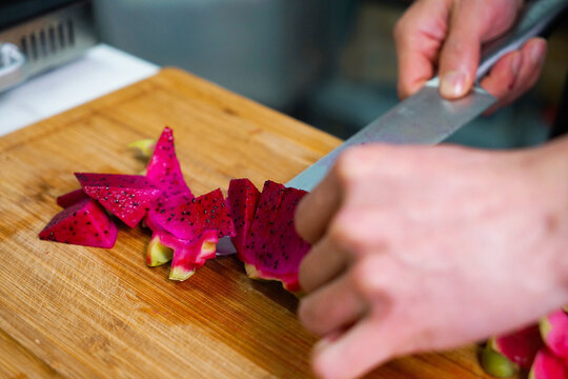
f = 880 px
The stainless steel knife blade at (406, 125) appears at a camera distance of 0.56 meters.
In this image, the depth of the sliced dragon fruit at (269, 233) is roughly 0.49 meters.
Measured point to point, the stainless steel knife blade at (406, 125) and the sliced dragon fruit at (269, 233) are 0.13 meters apart.
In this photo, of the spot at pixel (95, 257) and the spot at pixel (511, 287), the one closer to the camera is the spot at pixel (511, 287).
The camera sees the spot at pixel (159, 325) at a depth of 0.46 meters.
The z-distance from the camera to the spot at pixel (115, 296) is 0.47 meters.
